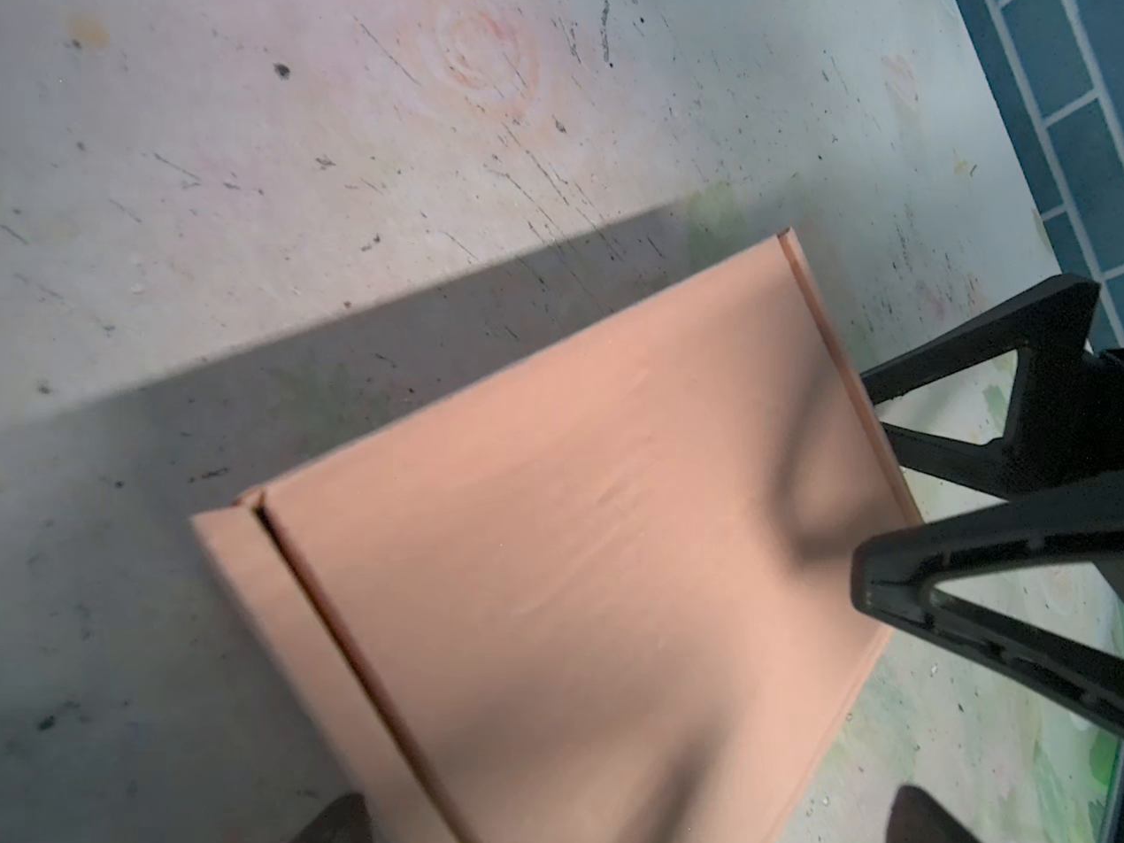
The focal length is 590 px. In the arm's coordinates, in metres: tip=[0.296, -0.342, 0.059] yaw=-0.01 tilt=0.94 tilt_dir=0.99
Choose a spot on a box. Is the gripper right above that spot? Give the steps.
Box: at (580, 555)
Spot straight below the gripper: (587, 807)
Gap right in the picture ≈ -0.002 m
Gap up in the picture ≈ 0.040 m
Picture right, in the arm's axes = (cos(yaw), sin(yaw)) = (cos(-0.01), sin(-0.01)) = (1.000, -0.010)
Picture up, in the arm's axes = (-sin(yaw), cos(yaw)) = (0.010, 1.000)
Move = gap right · picture right + gap up · picture up = -0.002 · (1.000, -0.010) + 0.040 · (0.010, 1.000) = (-0.002, 0.040) m
Target = tip + move = (0.296, -0.342) + (-0.002, 0.040) = (0.294, -0.302) m
Distance to move = √((-0.002)² + 0.040²) = 0.040 m
Lined up (within 0.02 m)? 0.040 ≥ 0.02, so no
